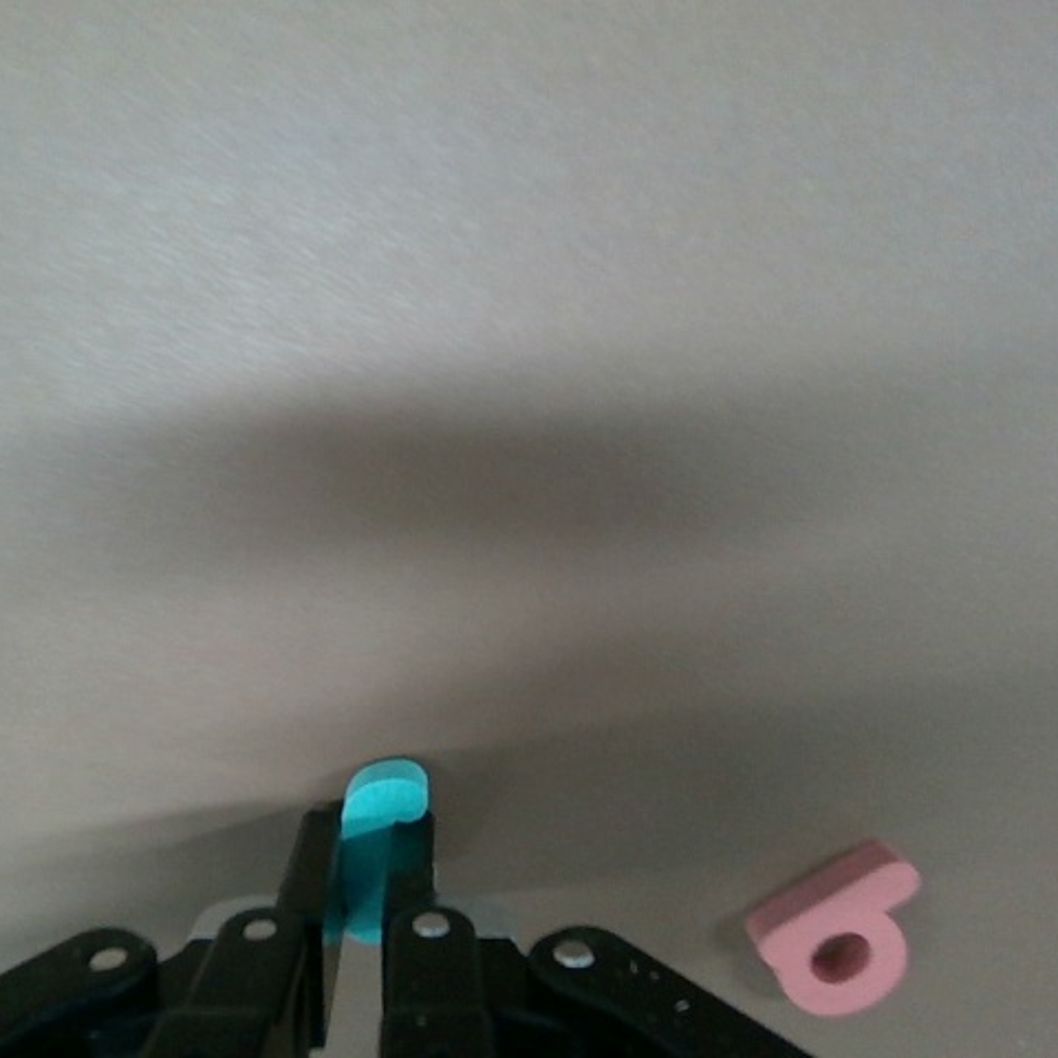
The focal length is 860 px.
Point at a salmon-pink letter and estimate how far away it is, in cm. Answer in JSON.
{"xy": [836, 946], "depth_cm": 16.8}
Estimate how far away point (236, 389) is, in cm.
14.4
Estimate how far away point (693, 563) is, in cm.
15.2
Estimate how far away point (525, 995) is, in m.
0.110
